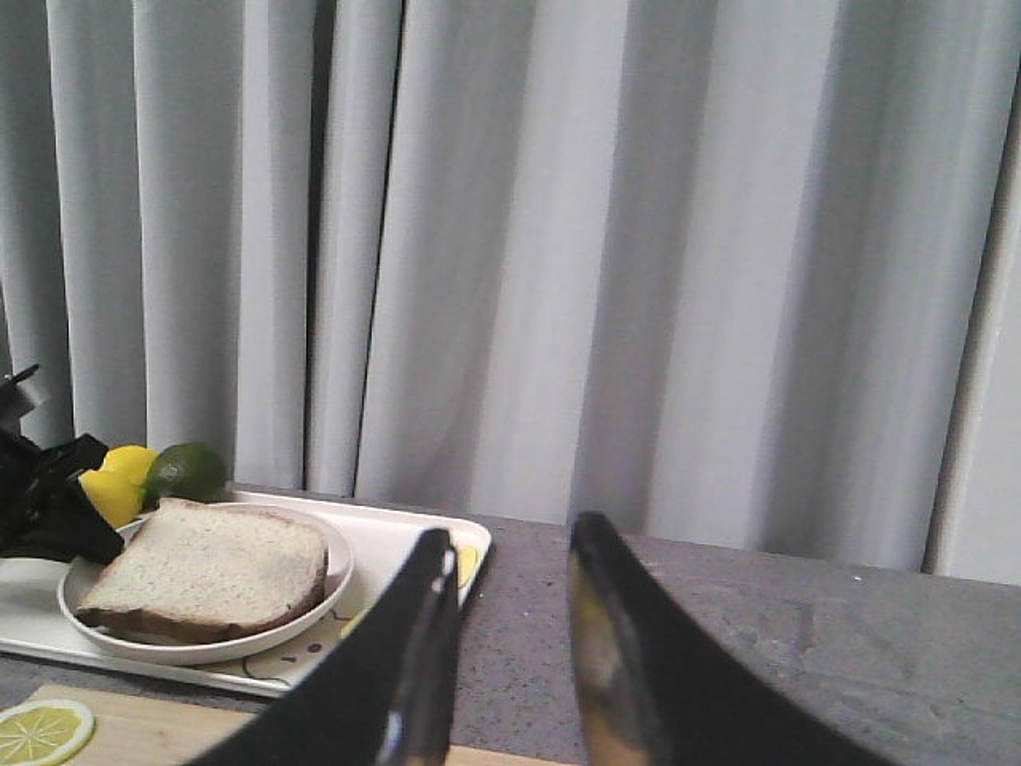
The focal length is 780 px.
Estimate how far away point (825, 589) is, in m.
0.67
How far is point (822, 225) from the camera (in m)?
0.68
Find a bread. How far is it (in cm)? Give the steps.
Location: (208, 575)
Edges: (114, 560), (322, 591)
Apparent size = √((322 - 114)² + (591 - 560)²) = 210 px
True size ≈ 14.4 cm
Distance = focal length × true size / apparent size = 780 × 14.4 / 210 = 53.5 cm
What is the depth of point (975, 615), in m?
0.64
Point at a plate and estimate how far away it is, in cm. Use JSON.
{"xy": [144, 647], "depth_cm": 49.1}
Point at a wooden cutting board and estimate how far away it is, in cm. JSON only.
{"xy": [139, 733], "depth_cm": 43.1}
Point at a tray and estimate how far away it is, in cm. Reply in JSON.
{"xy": [380, 535], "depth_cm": 70.7}
